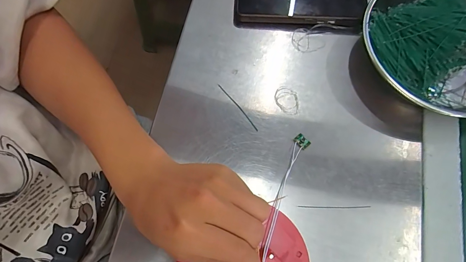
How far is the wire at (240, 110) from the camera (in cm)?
31.2
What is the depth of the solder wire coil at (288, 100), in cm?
31.5
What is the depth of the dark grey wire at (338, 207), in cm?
27.9
